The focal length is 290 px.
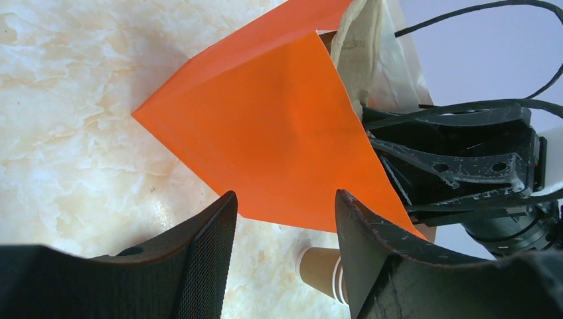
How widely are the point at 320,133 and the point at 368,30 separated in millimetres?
91

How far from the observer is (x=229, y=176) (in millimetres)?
331

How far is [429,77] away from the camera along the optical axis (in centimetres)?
67.0

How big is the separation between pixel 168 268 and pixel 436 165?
0.190 m

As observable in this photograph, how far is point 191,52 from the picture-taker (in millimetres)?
381

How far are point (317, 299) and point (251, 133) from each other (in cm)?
43.5

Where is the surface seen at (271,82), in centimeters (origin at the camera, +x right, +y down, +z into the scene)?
(-1.0, -5.1, 18.9)

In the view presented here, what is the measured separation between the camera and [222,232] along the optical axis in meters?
0.111

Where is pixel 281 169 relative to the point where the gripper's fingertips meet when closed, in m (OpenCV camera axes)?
(-0.004, -0.010, 0.108)

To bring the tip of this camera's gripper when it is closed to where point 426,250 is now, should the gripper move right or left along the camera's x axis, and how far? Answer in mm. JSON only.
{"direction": "right", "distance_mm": 36}

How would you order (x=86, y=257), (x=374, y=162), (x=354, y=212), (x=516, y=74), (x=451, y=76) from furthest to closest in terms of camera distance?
1. (x=451, y=76)
2. (x=516, y=74)
3. (x=86, y=257)
4. (x=374, y=162)
5. (x=354, y=212)

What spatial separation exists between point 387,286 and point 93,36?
0.364m

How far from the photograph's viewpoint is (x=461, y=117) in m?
0.221

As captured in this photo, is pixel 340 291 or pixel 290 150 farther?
pixel 340 291

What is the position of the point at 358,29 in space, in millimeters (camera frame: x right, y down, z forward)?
(54, -98, 215)

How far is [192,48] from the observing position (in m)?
0.384

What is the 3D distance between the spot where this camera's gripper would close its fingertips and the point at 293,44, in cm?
8.4

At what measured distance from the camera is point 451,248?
0.750 m

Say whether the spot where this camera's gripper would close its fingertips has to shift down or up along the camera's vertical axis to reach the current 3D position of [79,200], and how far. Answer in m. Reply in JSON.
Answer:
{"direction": "down", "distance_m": 0.022}

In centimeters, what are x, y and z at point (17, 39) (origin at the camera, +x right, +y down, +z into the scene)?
(-24.6, -11.0, 26.1)

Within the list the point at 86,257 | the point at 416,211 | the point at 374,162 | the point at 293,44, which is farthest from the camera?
the point at 86,257

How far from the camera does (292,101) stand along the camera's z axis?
0.622ft

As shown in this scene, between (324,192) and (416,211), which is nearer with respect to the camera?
(416,211)

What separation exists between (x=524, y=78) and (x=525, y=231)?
0.502 metres

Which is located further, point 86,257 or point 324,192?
point 86,257

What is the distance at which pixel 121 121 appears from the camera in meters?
0.320

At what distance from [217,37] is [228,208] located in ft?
1.175
